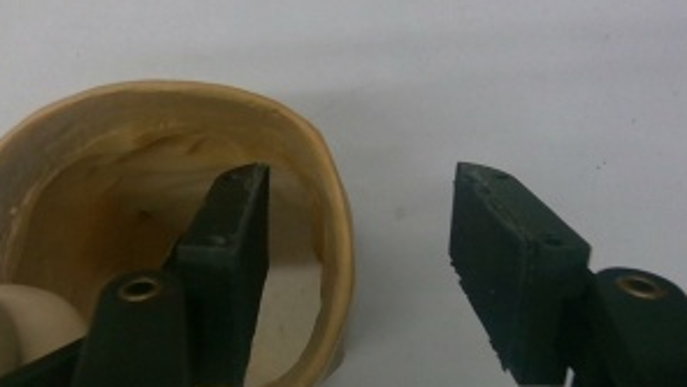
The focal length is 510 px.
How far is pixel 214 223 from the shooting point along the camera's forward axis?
0.261 ft

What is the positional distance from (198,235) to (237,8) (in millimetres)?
143

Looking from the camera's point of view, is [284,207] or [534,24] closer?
[284,207]

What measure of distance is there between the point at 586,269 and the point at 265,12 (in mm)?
157

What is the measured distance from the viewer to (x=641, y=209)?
165 mm

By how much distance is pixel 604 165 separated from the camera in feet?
0.556

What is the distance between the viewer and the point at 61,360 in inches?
2.40

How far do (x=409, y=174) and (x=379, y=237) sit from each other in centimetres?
2.4

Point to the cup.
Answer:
(114, 163)

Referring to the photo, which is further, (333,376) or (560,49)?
(560,49)

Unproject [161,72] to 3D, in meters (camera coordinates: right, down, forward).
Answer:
(-0.069, -0.046, 0.186)

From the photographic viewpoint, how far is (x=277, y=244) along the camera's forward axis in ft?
0.535

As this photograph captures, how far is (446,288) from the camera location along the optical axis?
6.28 inches

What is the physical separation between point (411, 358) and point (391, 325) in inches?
0.44

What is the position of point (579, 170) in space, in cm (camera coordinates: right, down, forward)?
(7.7, -0.8, 16.9)

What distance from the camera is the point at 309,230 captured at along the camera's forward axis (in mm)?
163

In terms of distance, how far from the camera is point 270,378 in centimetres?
15.3
